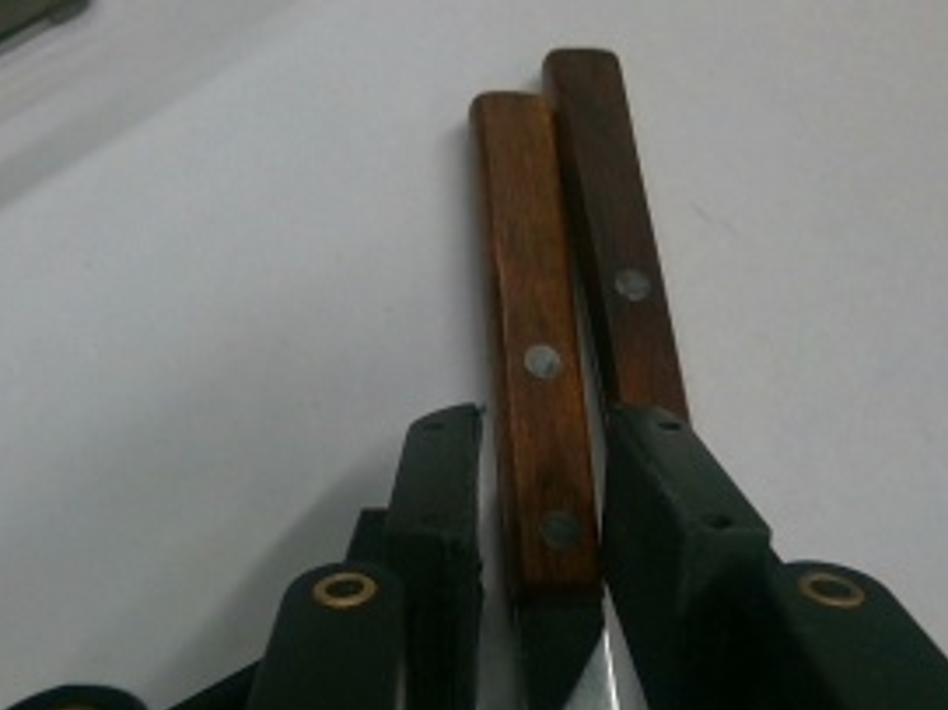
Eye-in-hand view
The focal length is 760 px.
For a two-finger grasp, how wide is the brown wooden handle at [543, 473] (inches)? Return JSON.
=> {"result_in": 0.4}
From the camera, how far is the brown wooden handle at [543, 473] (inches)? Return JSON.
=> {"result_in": 3.8}
